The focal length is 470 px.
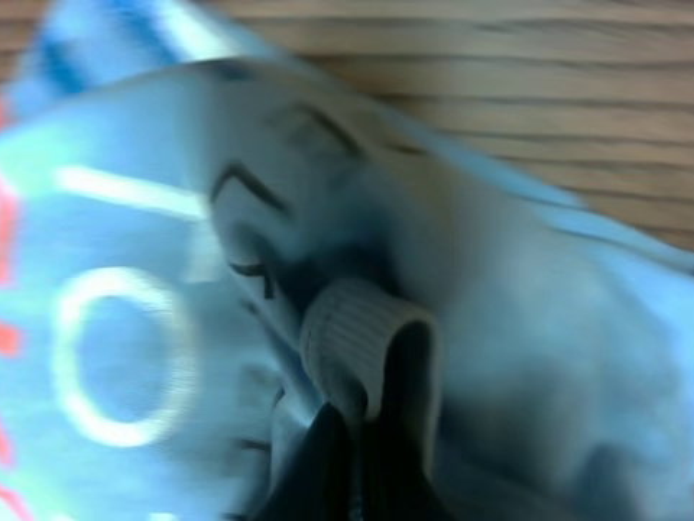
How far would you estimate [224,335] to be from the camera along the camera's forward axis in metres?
0.11

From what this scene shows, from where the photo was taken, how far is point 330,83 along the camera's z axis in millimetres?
127

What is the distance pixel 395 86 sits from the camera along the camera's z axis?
128 millimetres

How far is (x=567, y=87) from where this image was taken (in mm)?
125

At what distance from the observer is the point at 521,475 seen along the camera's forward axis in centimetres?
12.9

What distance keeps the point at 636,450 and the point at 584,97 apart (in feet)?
0.33

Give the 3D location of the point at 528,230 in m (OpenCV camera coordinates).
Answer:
(0.048, -0.008, 0.123)

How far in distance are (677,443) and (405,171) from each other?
0.368 ft

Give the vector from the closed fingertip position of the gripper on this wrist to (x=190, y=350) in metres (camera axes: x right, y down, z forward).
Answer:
(-0.039, -0.013, 0.018)

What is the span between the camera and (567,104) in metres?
0.13

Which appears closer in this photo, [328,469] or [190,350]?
[328,469]

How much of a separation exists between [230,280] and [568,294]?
8.6 cm

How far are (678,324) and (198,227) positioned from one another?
0.416 feet

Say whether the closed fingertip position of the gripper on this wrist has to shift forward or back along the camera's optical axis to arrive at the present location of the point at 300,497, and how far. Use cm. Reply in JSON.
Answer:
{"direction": "back", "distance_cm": 3.6}

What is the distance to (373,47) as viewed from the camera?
125 millimetres

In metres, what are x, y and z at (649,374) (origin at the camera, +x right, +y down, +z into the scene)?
(0.083, 0.031, 0.126)

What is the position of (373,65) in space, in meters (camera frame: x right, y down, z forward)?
(0.007, -0.053, 0.127)

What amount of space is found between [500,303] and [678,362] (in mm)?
54

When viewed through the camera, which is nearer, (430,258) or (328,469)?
(328,469)

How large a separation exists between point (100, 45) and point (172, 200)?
0.151 ft

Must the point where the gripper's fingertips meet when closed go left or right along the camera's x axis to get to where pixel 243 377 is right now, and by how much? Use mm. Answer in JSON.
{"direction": "left", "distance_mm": 26}

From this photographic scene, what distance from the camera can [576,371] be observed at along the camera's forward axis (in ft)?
0.41

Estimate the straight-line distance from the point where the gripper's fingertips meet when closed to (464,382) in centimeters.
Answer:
4.3

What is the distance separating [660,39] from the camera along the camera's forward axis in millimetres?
119

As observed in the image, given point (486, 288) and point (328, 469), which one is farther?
point (486, 288)
